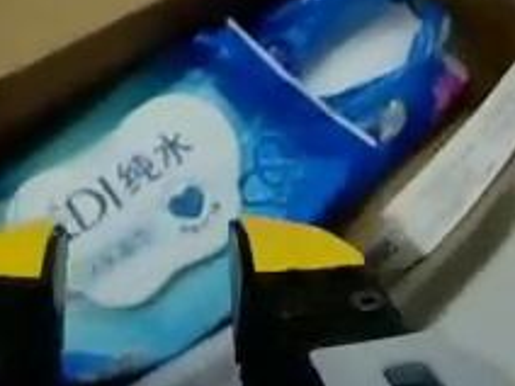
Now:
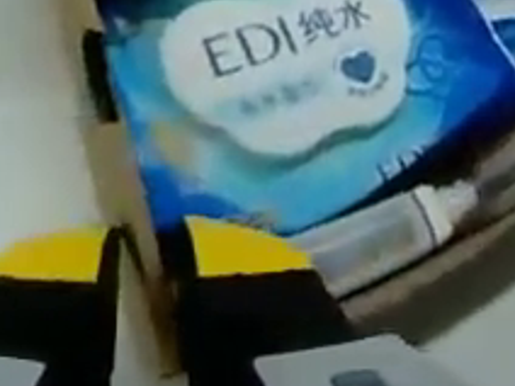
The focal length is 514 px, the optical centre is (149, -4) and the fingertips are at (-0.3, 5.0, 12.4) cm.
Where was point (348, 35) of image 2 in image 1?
[170, 173]
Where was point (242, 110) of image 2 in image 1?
[88, 272]
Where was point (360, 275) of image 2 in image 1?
out of view
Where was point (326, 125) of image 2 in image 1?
[168, 266]
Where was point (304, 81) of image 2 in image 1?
[136, 232]
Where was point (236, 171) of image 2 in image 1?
[99, 323]
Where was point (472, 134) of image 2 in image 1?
[331, 222]
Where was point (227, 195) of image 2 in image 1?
[93, 348]
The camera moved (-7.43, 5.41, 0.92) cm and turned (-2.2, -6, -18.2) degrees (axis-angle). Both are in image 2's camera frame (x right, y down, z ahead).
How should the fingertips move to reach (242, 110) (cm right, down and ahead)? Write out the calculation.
Match in image 1: (88, 272)
Lens distortion: too large to triangulate
Depth by eye ≈ 18.7 cm
Right of the camera ≈ 3.5 cm
Down from the camera ≈ 4.3 cm
Offset = (right, down, depth) - fingertips = (3.5, 4.3, 18.7) - (-0.3, 5.0, 12.4) = (3.8, -0.7, 6.3) cm
Would the fingertips close on that exact spot? no
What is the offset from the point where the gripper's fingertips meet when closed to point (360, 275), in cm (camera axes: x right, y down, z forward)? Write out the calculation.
Match in image 1: out of view, so can't triangulate
Depth by eye ≈ 15.0 cm
Right of the camera ≈ 7.4 cm
Down from the camera ≈ 9.8 cm
Offset = (right, down, depth) - fingertips = (7.4, 9.8, 15.0) - (-0.3, 5.0, 12.4) = (7.7, 4.8, 2.6) cm
Would the fingertips close on that exact spot? no
